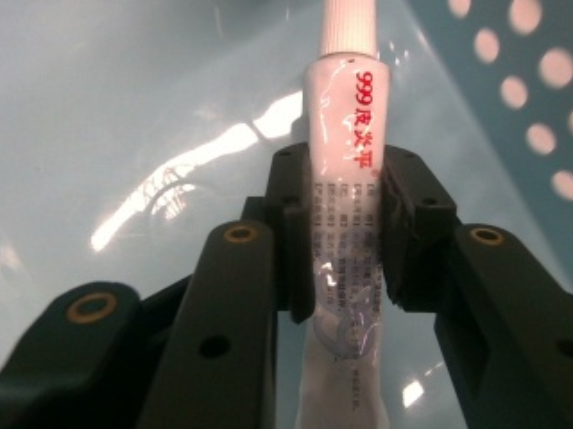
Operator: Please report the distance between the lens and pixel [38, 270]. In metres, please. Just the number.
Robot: 0.120
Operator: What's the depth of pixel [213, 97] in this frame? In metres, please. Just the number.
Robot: 0.122
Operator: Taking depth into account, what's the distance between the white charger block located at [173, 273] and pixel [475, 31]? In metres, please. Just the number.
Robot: not visible
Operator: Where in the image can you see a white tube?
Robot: [350, 170]
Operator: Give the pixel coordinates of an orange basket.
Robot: no orange basket in view
